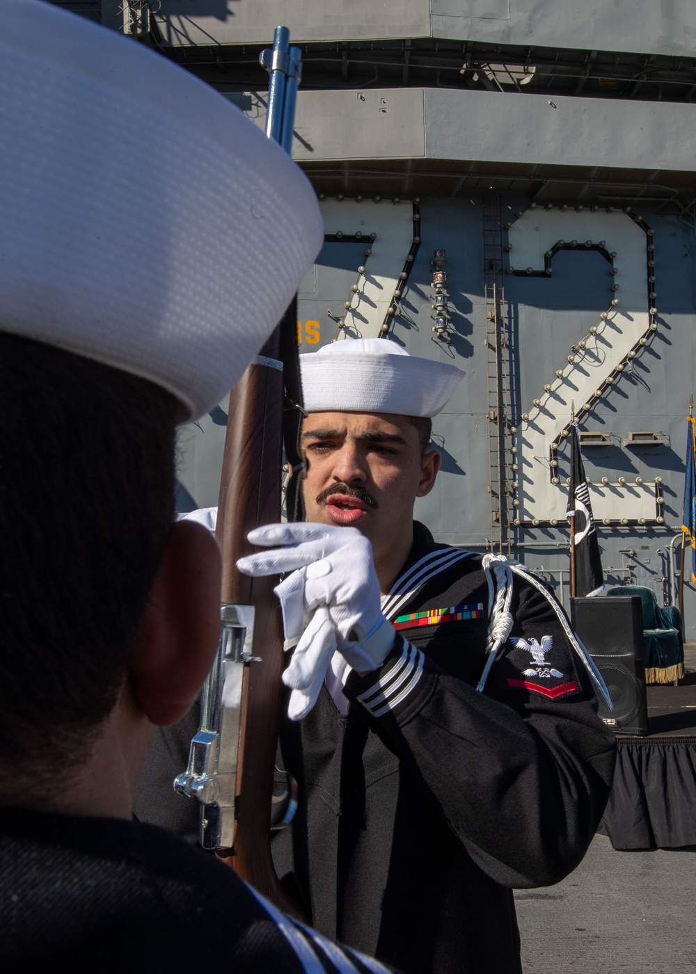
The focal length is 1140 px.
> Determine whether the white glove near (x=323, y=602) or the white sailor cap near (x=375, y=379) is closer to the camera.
The white glove
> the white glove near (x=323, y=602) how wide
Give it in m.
0.11 meters
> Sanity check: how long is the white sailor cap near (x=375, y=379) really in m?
0.23 meters
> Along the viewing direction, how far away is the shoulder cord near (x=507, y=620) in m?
1.52 meters
